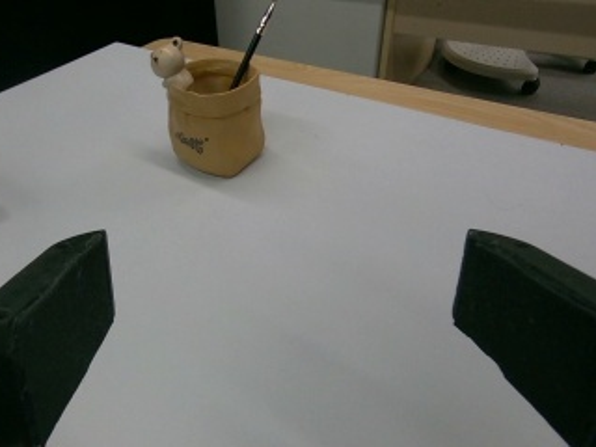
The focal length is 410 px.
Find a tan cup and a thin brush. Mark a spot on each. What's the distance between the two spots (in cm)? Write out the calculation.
Tan cup: at (215, 125), depth: about 31.5 cm
Thin brush: at (252, 45), depth: about 33.2 cm
Gap across the image: about 7.6 cm
Depth gap = 33.2 - 31.5 = 1.7 cm
Distance = sqrt(gap across the image^2 + depth gap^2) = sqrt(7.6^2 + 1.7^2) = 7.8 cm
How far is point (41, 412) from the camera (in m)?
0.07
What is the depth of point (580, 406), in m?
0.07
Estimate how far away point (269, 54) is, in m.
1.63
